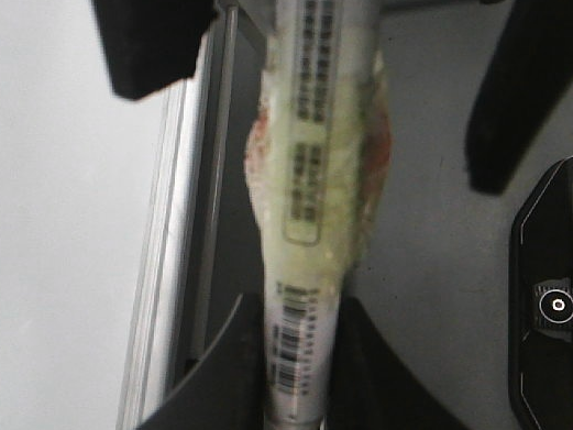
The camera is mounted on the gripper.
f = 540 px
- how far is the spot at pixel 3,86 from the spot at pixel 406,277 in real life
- Roughly 35.5 inches in a straight line.
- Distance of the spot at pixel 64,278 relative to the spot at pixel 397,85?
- Just about 40.3 inches.
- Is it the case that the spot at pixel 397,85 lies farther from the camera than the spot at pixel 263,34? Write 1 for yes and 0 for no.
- 1
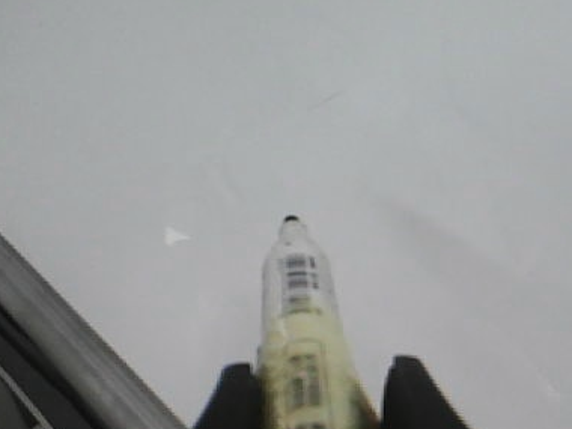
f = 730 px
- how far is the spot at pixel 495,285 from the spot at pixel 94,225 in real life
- Roughly 6.6 inches in a straight line.
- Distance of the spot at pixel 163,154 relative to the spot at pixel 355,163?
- Just about 3.3 inches.
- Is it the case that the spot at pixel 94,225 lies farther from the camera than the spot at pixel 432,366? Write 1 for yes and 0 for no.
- 1
